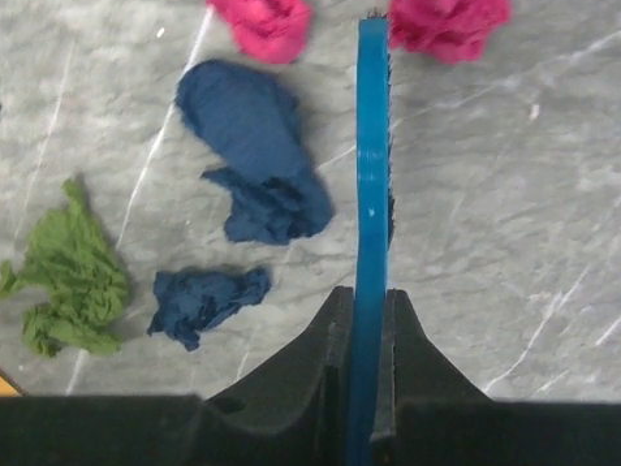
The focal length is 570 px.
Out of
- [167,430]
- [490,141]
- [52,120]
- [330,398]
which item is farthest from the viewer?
[490,141]

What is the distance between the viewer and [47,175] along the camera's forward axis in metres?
0.258

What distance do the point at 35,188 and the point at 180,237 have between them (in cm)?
6.2

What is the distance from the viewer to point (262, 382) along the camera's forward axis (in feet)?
0.283

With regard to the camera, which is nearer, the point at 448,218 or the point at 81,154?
the point at 81,154

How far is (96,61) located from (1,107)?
4.2cm

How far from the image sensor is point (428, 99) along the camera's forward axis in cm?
26.0

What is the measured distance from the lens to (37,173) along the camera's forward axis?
0.845 ft

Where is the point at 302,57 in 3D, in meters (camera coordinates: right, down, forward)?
(-0.003, -0.076, 0.248)

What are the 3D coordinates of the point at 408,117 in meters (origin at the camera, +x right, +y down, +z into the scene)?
(0.046, -0.054, 0.262)

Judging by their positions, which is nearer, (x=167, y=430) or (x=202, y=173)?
(x=167, y=430)

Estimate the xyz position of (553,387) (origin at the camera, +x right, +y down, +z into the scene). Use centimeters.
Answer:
(15.2, 9.7, 33.6)

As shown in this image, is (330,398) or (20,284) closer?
(330,398)

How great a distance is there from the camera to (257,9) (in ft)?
0.756

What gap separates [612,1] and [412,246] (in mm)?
153

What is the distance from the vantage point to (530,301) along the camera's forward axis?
1.015 ft

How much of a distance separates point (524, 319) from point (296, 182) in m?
0.157

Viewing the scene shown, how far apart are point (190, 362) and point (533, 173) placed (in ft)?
0.660

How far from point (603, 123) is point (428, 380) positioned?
24.5cm

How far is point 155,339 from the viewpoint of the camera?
11.57 inches

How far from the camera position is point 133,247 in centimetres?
27.5

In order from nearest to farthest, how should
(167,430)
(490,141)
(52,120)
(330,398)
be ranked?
(167,430), (330,398), (52,120), (490,141)

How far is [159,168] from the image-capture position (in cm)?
26.1
